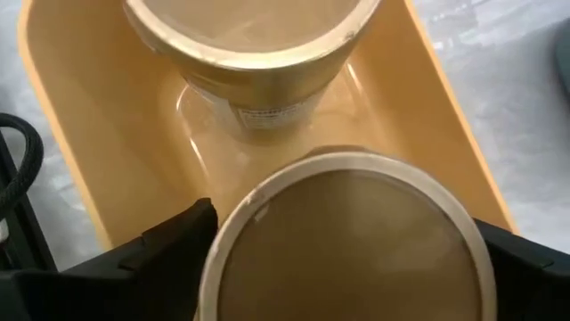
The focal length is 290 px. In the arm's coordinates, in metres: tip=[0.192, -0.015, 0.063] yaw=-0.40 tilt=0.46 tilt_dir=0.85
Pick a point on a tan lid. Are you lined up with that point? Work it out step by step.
Tan lid: at (357, 248)
Spot straight below the gripper: (314, 213)
Gap right in the image ≈ -0.002 m
Gap up in the image ≈ -0.004 m
Image right, in the arm's axes = (cos(yaw), sin(yaw)) = (cos(-0.40), sin(-0.40)) = (0.921, -0.389)
Image up, in the arm's axes = (-sin(yaw), cos(yaw)) = (0.389, 0.921)
Move = gap right × image right + gap up × image up = -0.002 × (0.921, -0.389) + (-0.004) × (0.389, 0.921) = (-0.003, -0.003) m
Target = tip + move = (0.192, -0.015) + (-0.003, -0.003) = (0.189, -0.018) m
Length of the move = √((-0.003)² + (-0.003)²) = 0.004 m
Lined up (within 0.02 m)? 0.004 < 0.02, so yes
